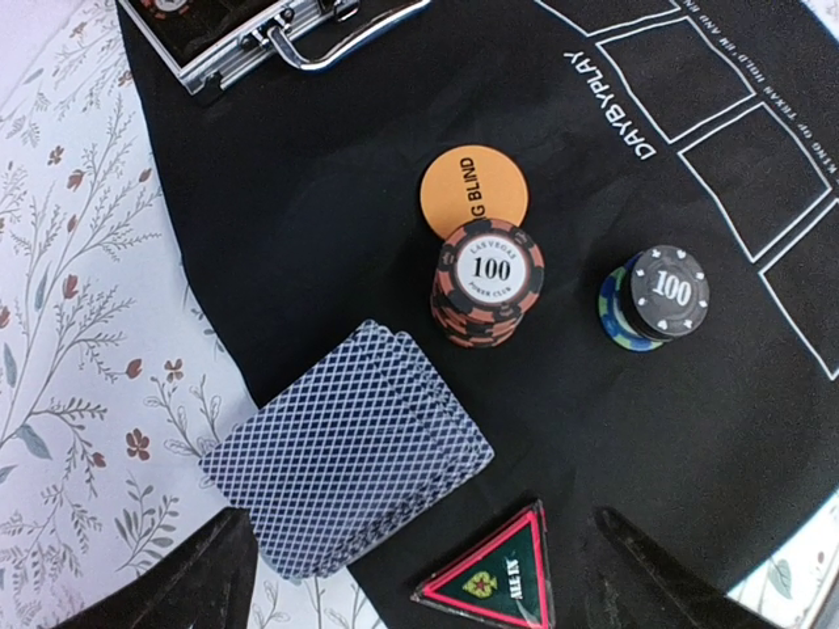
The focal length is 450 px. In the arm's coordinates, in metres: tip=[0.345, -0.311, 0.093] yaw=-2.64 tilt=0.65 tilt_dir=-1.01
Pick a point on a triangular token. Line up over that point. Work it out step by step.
Triangular token: pixel (496, 586)
Where the gripper would land: (425, 486)
Offset right in the picture ~ 0.030 m
Offset up in the picture ~ -0.052 m
Picture right, in the arm's axes = (cos(yaw), sin(yaw)) = (cos(-2.64), sin(-2.64)) = (-0.877, -0.481)
Picture up, in the arm's axes = (-sin(yaw), cos(yaw)) = (0.481, -0.877)
Move = offset right * picture right + offset up * picture up = 0.030 * (-0.877, -0.481) + (-0.052) * (0.481, -0.877) = (-0.051, 0.031) m
Goal = tip + move = (0.345, -0.311) + (-0.051, 0.031) = (0.294, -0.280) m
Distance to move = sqrt((-0.051)**2 + 0.031**2) = 0.060 m
Lined up before the move (within 0.02 m)? 0.060 >= 0.02, so no
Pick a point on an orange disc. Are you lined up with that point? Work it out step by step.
Orange disc: pixel (473, 182)
Where the gripper would land: (425, 486)
Offset right in the picture ~ 0.022 m
Offset up in the picture ~ 0.127 m
Picture right, in the arm's axes = (cos(yaw), sin(yaw)) = (cos(-2.64), sin(-2.64)) = (-0.877, -0.481)
Picture up, in the arm's axes = (-sin(yaw), cos(yaw)) = (0.481, -0.877)
Move = offset right * picture right + offset up * picture up = 0.022 * (-0.877, -0.481) + 0.127 * (0.481, -0.877) = (0.042, -0.122) m
Goal = tip + move = (0.345, -0.311) + (0.042, -0.122) = (0.387, -0.433) m
Distance to move = sqrt(0.042**2 + (-0.122)**2) = 0.129 m
Lined up (within 0.02 m)? 0.129 >= 0.02, so no
